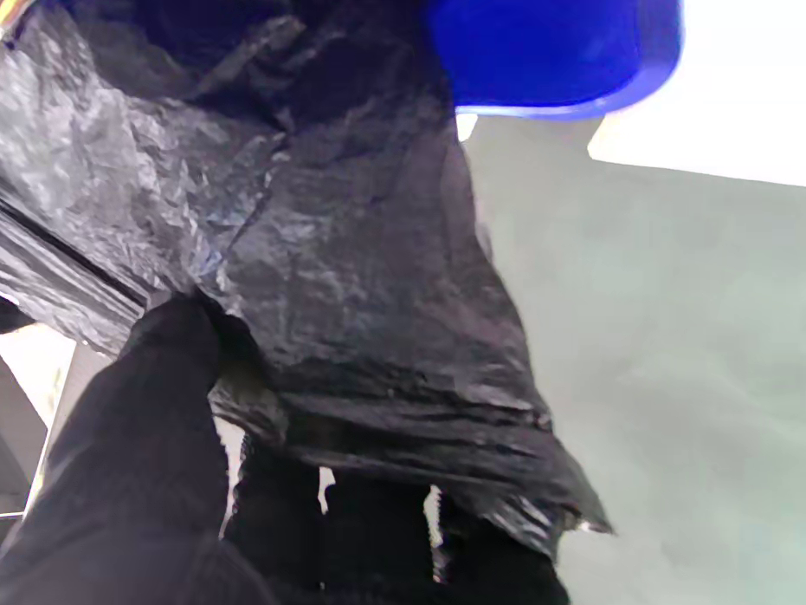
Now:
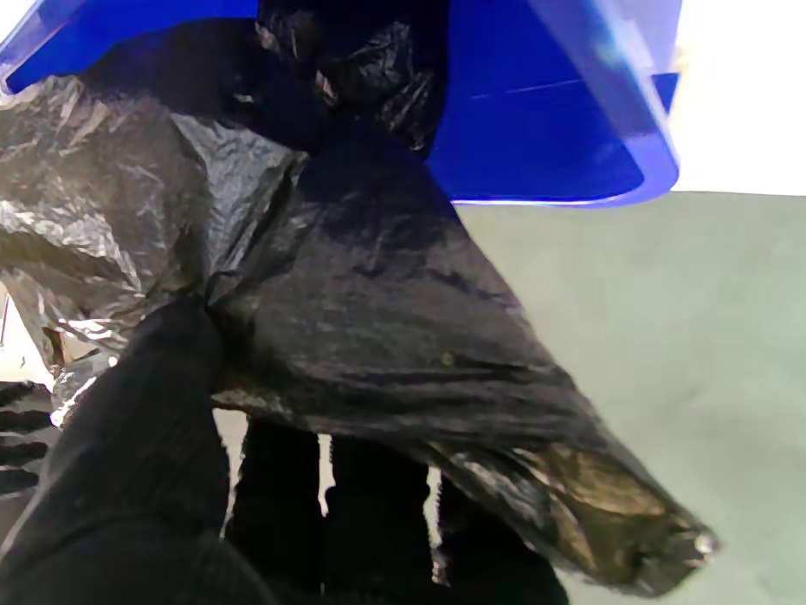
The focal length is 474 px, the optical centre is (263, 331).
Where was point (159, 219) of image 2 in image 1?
moved
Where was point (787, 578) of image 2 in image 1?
[690, 546]
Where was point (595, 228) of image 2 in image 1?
[555, 196]
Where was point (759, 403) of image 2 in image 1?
[686, 379]
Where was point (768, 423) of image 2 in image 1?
[692, 399]
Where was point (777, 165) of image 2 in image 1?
[738, 145]
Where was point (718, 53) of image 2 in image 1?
[698, 26]
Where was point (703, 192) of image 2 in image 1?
[663, 168]
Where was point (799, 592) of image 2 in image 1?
[699, 560]
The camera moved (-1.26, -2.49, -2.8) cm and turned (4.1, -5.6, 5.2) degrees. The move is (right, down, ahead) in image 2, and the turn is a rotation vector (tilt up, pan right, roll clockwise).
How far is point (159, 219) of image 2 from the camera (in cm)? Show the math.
In image 1: it moved, so can't triangulate
Depth ~ 10.9 cm
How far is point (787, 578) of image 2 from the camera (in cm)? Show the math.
In image 1: (690, 546)
Lens distortion: too large to triangulate
Depth ~ 33.2 cm
